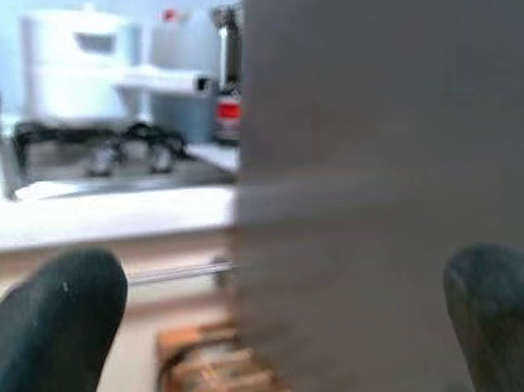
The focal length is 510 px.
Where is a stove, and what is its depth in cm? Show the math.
Position in the image: (47, 151)
Edge pixels: (1, 162), (186, 148)
Span in pixels = √((186 - 1)² + (162 - 148)²) = 186 px
True span ≈ 25.7 cm
Distance = focal length × true span / span in pixels = 510 × 25.7 / 186 = 70.5 cm
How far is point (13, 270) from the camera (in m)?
0.51
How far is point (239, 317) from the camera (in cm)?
59.3
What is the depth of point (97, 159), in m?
0.60
